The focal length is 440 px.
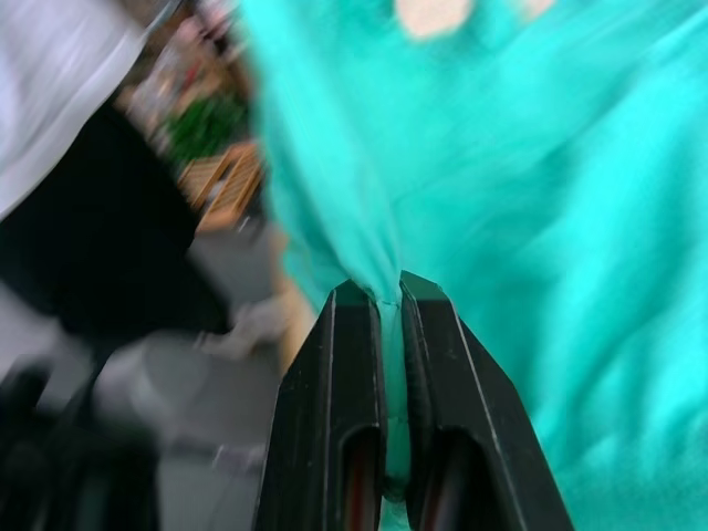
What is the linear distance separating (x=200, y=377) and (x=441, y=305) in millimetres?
363

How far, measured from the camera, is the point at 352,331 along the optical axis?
2.81 inches

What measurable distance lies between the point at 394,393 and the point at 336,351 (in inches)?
0.51

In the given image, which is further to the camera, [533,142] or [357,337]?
[533,142]

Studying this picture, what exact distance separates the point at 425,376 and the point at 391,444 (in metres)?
0.013

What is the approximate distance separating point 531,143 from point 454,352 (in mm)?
125

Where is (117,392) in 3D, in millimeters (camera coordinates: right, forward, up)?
(-185, 335, -102)

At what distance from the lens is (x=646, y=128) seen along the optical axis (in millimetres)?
165

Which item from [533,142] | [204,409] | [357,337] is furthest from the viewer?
[204,409]

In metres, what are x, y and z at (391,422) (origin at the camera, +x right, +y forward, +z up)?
(0.006, 0.069, -0.026)

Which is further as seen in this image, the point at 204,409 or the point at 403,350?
the point at 204,409

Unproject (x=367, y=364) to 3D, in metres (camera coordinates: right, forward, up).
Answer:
(0.002, 0.066, -0.016)

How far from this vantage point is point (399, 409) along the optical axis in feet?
0.231

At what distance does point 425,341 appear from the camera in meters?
0.069

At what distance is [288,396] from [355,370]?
0.035 ft

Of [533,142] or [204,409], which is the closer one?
[533,142]

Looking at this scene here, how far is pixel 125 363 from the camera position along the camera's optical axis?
35.5 cm

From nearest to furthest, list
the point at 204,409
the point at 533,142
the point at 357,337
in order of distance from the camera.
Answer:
1. the point at 357,337
2. the point at 533,142
3. the point at 204,409

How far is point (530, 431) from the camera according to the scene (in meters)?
0.061

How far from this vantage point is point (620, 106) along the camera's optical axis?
170 millimetres

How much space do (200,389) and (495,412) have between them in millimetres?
366

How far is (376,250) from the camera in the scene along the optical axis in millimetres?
89

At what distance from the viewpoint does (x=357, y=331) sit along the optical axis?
0.235 ft
